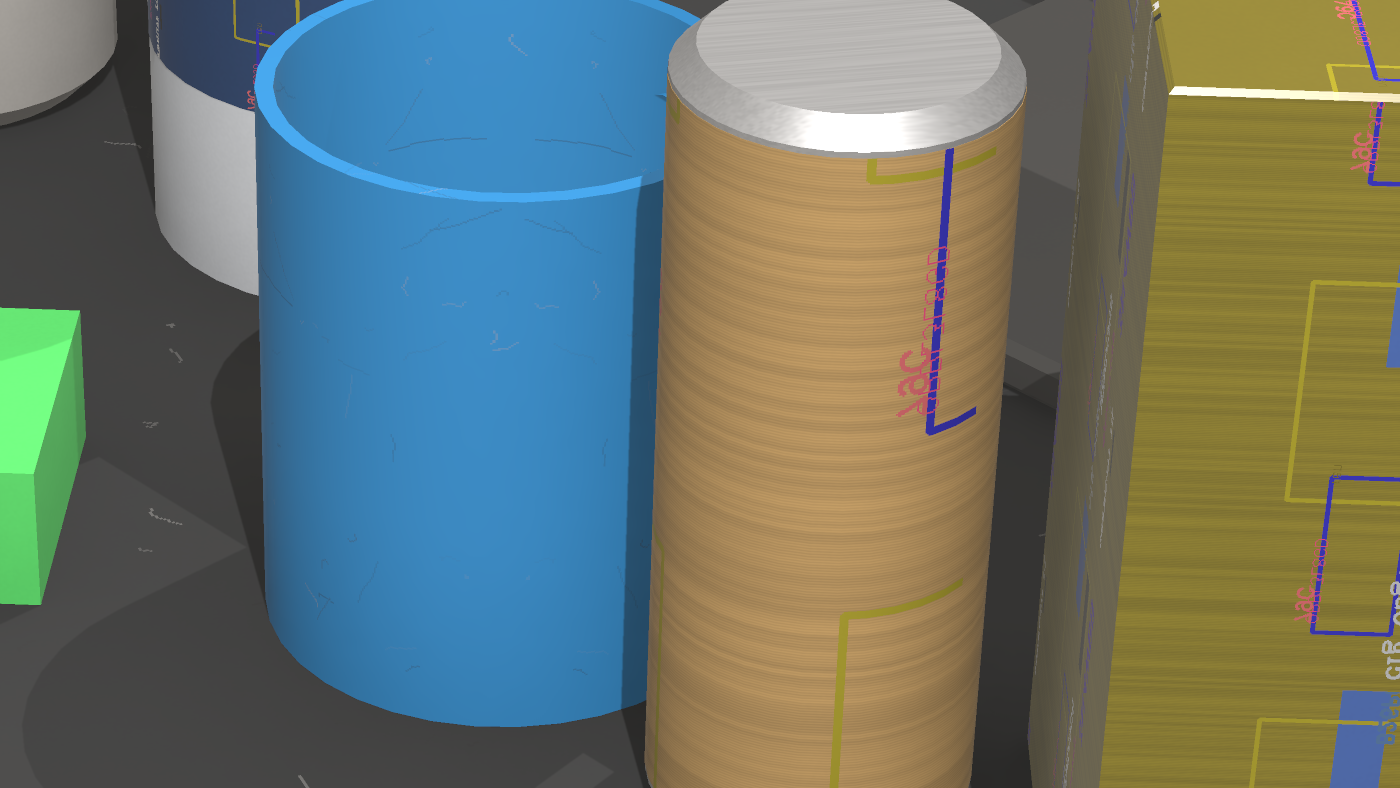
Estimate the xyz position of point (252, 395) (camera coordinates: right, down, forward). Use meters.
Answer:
(-0.083, 0.000, 0.796)

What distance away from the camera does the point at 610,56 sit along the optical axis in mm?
727

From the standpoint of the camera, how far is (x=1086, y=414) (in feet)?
2.062

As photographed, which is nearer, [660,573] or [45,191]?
[660,573]

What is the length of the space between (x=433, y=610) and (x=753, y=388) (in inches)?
3.60

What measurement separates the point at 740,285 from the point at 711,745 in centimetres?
8.3

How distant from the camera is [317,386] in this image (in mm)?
688

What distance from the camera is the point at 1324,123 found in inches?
21.29

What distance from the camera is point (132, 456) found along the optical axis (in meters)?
0.776

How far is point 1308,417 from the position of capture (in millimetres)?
563

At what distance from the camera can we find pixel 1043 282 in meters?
0.823

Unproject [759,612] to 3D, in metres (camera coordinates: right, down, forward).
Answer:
(0.009, 0.033, 0.649)

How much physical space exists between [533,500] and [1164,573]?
0.141 metres

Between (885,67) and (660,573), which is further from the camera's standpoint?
(660,573)

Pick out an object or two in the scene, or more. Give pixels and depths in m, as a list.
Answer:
- mug (463, 349): 0.670 m

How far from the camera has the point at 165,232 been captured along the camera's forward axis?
2.776 ft

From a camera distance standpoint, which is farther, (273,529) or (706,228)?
(273,529)
